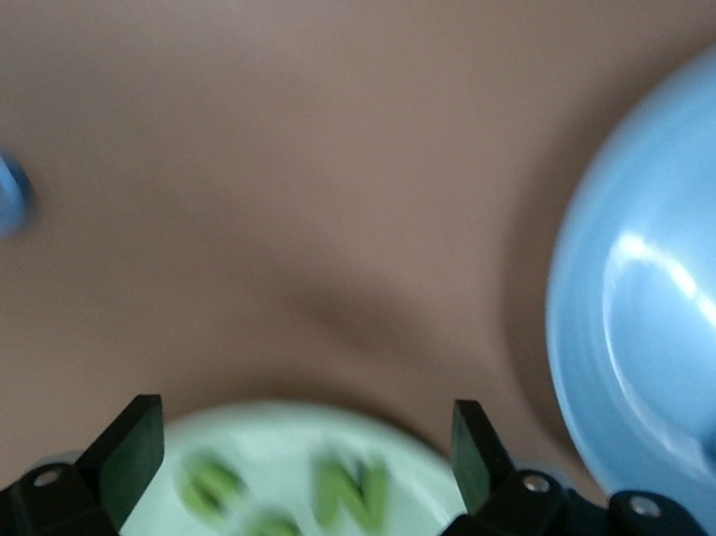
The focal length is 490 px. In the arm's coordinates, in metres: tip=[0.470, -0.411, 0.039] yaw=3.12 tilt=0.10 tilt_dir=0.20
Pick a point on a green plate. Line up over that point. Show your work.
Green plate: pixel (286, 433)
Going straight down, the gripper lands at: (324, 376)
Gap right in the image: about -0.015 m
Gap up in the image: about -0.020 m
Image right, in the arm's axes = (cos(yaw), sin(yaw)) = (cos(3.12), sin(3.12)) = (-1.000, 0.022)
Image up, in the arm's axes = (-sin(yaw), cos(yaw)) = (-0.022, -1.000)
Move = gap right * image right + gap up * image up = -0.015 * (-1.000, 0.022) + (-0.020) * (-0.022, -1.000) = (0.015, 0.020) m
Target = tip + move = (0.470, -0.411) + (0.015, 0.020) = (0.485, -0.391) m
Length of the move = sqrt(0.015^2 + 0.020^2) = 0.025 m
Lined up to begin with (within 0.02 m)? 0.025 >= 0.02, so no
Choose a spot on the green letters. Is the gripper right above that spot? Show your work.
Green letters: pixel (356, 493)
Going straight down, the gripper lands at: (324, 376)
Gap right in the image: about 0.013 m
Gap up in the image: about -0.046 m
Image right, in the arm's axes = (cos(yaw), sin(yaw)) = (cos(3.12), sin(3.12)) = (-1.000, 0.022)
Image up, in the arm's axes = (-sin(yaw), cos(yaw)) = (-0.022, -1.000)
Move = gap right * image right + gap up * image up = 0.013 * (-1.000, 0.022) + (-0.046) * (-0.022, -1.000) = (-0.012, 0.046) m
Target = tip + move = (0.470, -0.411) + (-0.012, 0.046) = (0.458, -0.365) m
Length of the move = sqrt((-0.012)^2 + 0.046^2) = 0.048 m
Lined up (within 0.02 m)? 0.048 >= 0.02, so no
